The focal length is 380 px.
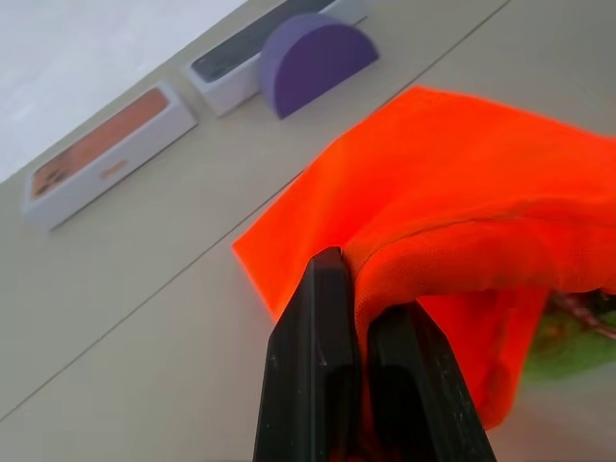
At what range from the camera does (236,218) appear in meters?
0.26

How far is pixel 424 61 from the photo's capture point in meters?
0.28

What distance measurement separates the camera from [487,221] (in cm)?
6.5

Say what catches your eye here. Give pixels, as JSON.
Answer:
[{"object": "pouch", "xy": [451, 182]}]

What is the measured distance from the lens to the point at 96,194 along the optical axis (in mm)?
360

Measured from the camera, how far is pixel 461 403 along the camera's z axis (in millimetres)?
57

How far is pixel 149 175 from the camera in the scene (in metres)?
0.35

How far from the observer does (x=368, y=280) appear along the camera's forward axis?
0.214 feet

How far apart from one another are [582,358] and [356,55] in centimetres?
25.3

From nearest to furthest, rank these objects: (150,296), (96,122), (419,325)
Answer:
(419,325), (150,296), (96,122)

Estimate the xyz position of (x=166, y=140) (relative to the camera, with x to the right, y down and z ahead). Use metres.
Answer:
(-0.134, -0.088, 0.362)

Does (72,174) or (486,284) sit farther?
(72,174)

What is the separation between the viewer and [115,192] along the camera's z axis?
14.00 inches

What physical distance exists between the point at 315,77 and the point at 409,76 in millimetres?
71

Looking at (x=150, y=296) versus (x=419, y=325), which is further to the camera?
(x=150, y=296)

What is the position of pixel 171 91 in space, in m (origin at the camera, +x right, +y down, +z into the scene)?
(-0.135, -0.140, 0.377)

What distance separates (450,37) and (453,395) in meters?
0.30

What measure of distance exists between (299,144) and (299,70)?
0.190ft
